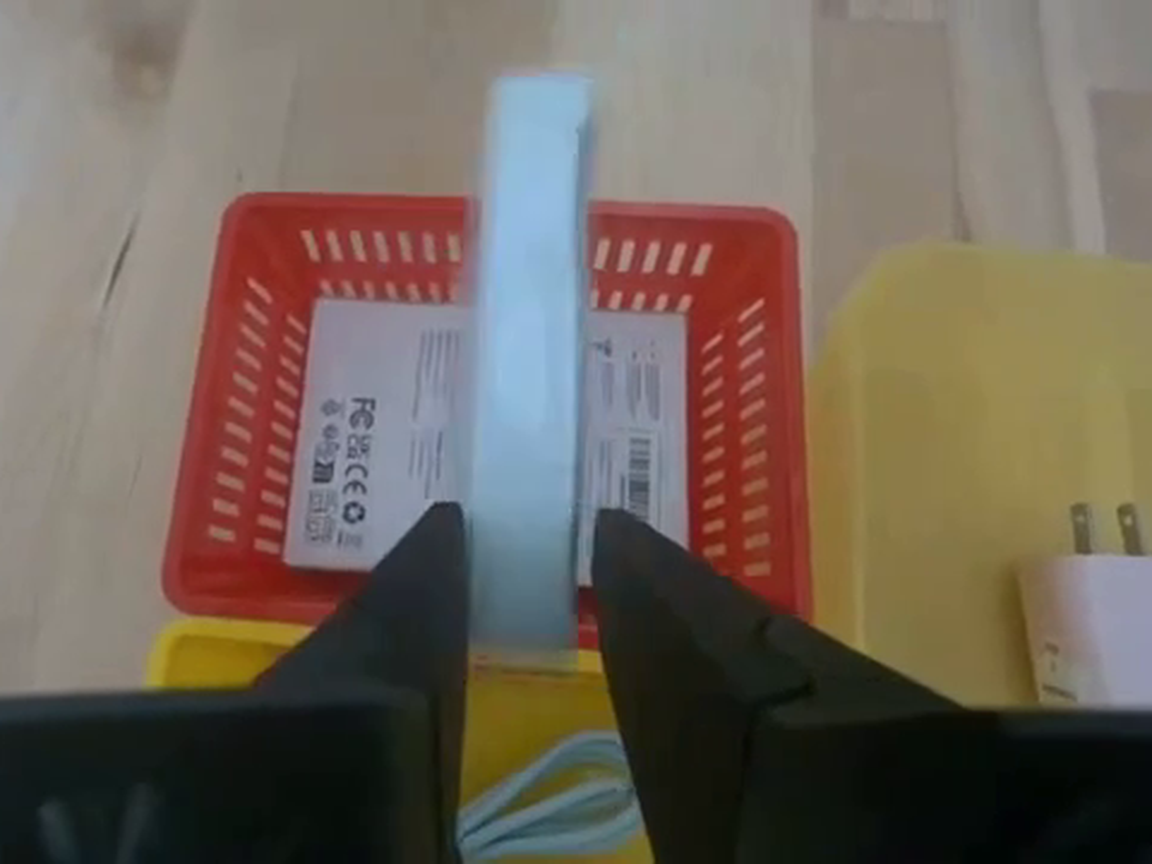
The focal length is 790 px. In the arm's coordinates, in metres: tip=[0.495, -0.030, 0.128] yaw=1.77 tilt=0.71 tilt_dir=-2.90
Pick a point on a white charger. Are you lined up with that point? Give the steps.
White charger: at (1112, 630)
Where the gripper would land if lowered vertically: (538, 564)
Gap right in the picture ≈ 0.155 m
Gap up in the picture ≈ -0.001 m
Picture right, in the arm's axes = (cos(yaw), sin(yaw)) = (cos(1.77), sin(1.77)) = (-0.198, 0.980)
Picture up, in the arm's axes = (-sin(yaw), cos(yaw)) = (-0.980, -0.198)
Move = gap right · picture right + gap up · picture up = 0.155 · (-0.198, 0.980) + (-0.001) · (-0.980, -0.198) = (-0.030, 0.152) m
Target = tip + move = (0.495, -0.030) + (-0.030, 0.152) = (0.465, 0.122) m
Distance to move = √((-0.030)² + 0.152²) = 0.155 m
Lined up (within 0.02 m)? 0.155 ≥ 0.02, so no
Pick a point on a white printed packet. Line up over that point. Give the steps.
White printed packet: at (534, 361)
Where the gripper would land if lowered vertically: (538, 564)
Gap right in the picture ≈ 0.000 m
Gap up in the picture ≈ 0.026 m
Picture right, in the arm's axes = (cos(yaw), sin(yaw)) = (cos(1.77), sin(1.77)) = (-0.198, 0.980)
Picture up, in the arm's axes = (-sin(yaw), cos(yaw)) = (-0.980, -0.198)
Move = gap right · picture right + gap up · picture up = 0.000 · (-0.198, 0.980) + 0.026 · (-0.980, -0.198) = (-0.025, -0.005) m
Target = tip + move = (0.495, -0.030) + (-0.025, -0.005) = (0.470, -0.035) m
Distance to move = √((-0.025)² + (-0.005)²) = 0.025 m
Lined up before the move (within 0.02 m)? 0.025 ≥ 0.02, so no
